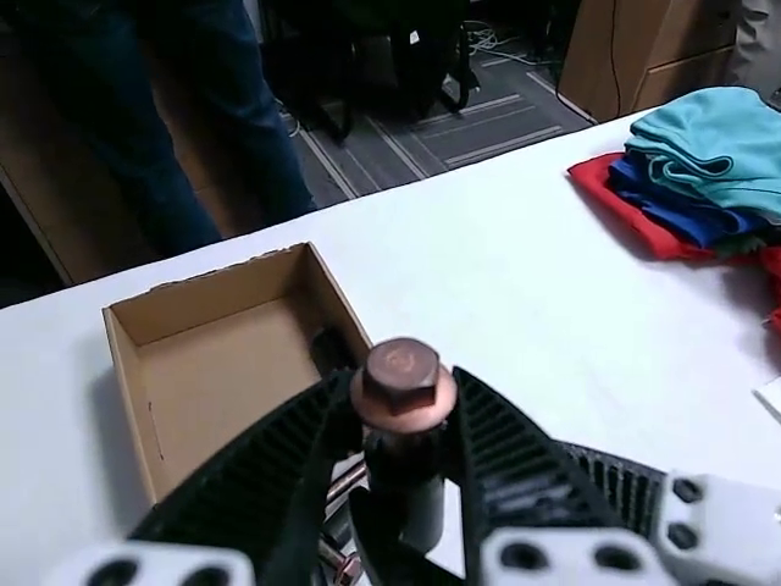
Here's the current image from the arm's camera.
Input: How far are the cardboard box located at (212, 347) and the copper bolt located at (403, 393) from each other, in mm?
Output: Best guess: 347 mm.
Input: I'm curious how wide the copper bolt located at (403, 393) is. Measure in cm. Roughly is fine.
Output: roughly 2 cm
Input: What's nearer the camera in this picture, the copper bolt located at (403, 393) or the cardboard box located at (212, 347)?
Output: The copper bolt is the nearer one.
